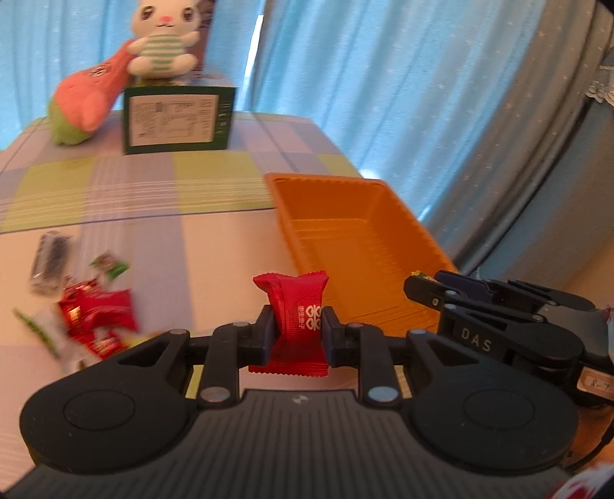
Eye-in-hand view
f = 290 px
Q1. What's the camera depth reading for the spot at (126, 128)?
A1. ~15.6 inches

Q2. Can you tell if the spot at (75, 159) is closer to the camera than the spot at (238, 55)? Yes or no?
A2. yes

Q3. Answer this for the image: the spot at (306, 106) closer to the camera than the spot at (449, 218)? Yes or no?
A3. yes

Q4. How distant is the spot at (449, 218) from the spot at (238, 55)?
A4. ~43.1 inches

Q5. How far from the camera would you say the spot at (205, 113) is?
A5. ~17.6 inches

